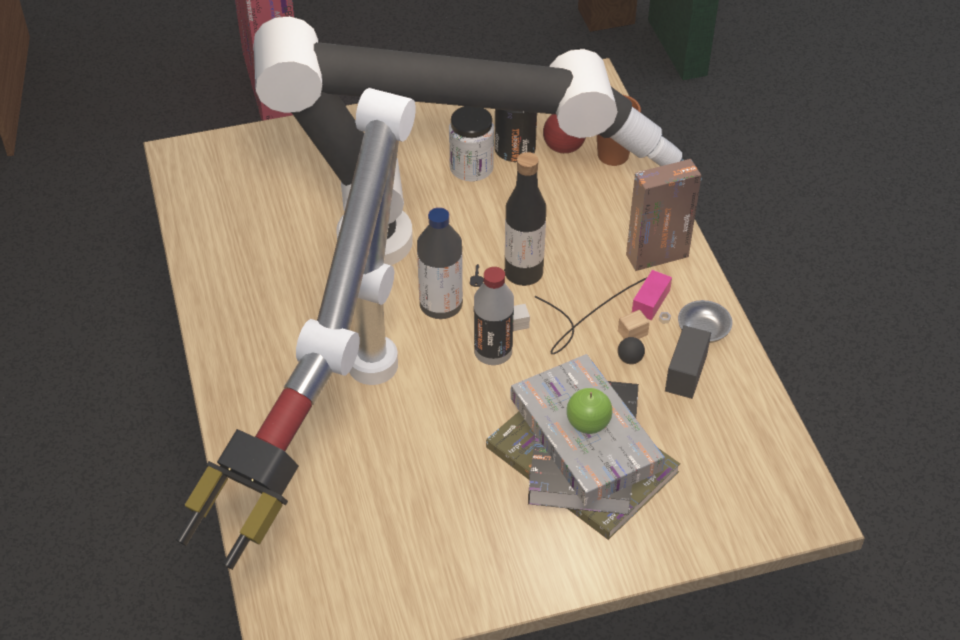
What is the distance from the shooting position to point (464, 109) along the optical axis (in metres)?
2.364

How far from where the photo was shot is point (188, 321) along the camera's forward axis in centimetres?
221.4

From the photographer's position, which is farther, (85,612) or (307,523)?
(85,612)

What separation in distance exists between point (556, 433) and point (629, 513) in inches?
5.65

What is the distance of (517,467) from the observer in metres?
2.030

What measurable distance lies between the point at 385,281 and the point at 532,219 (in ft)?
0.895

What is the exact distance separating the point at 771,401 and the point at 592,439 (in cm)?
30.7

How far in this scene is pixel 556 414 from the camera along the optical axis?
1995 millimetres

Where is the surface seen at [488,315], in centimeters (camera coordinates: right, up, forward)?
(1.2, 0.6, 207.9)

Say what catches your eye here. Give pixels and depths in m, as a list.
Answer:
- ball (631,350): 2.133 m
- block (687,362): 2.094 m

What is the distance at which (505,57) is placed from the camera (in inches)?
143.51

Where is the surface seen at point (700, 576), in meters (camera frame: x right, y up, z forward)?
(0.284, -0.331, 1.928)

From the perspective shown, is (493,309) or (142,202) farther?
(142,202)

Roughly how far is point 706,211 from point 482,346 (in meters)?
1.292

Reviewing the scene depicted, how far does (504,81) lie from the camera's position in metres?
2.130

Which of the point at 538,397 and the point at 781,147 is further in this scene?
the point at 781,147

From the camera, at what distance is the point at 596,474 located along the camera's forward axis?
1.931 meters

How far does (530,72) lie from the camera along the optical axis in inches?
84.68
